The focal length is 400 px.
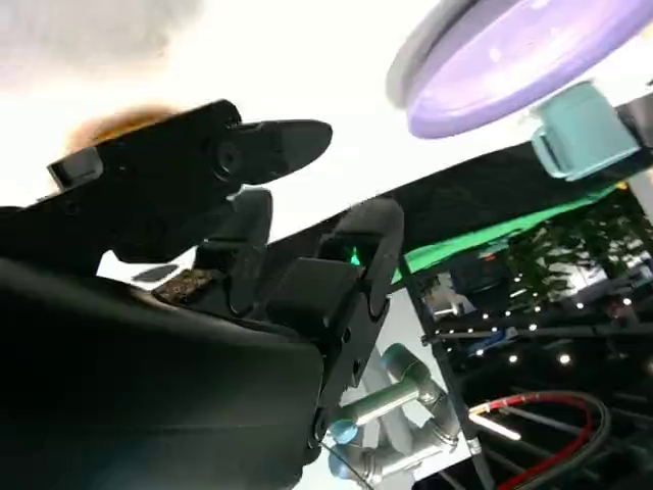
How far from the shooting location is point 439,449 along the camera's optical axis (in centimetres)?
155.4

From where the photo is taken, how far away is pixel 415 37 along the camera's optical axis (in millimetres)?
236

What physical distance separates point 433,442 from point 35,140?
66.20 inches

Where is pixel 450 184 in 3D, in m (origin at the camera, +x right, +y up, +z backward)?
(0.291, 0.152, -0.941)

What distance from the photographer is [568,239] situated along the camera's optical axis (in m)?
4.041

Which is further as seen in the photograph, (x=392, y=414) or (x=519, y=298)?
(x=519, y=298)

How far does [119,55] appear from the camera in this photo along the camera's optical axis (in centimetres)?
16.8

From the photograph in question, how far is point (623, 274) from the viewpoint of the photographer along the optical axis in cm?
409.8

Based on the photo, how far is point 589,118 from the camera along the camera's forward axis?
0.449 metres

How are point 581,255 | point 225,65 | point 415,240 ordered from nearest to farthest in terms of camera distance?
point 225,65
point 415,240
point 581,255

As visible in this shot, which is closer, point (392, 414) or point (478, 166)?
point (478, 166)

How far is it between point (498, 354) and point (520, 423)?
96.9 cm

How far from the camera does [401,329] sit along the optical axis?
70.22 inches

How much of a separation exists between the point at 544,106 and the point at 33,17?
506 mm

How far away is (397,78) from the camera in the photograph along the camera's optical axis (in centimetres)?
27.9

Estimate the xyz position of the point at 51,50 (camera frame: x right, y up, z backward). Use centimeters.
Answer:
(-10.6, 7.6, -15.2)

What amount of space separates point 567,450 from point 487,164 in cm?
420.3

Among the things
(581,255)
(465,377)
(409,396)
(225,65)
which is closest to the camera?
(225,65)

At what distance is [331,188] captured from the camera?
1.566 feet

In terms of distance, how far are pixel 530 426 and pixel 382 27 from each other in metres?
5.384

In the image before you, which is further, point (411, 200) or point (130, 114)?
point (411, 200)

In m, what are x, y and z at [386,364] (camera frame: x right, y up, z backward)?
(0.212, -0.416, -1.429)

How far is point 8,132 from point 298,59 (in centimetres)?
14.7
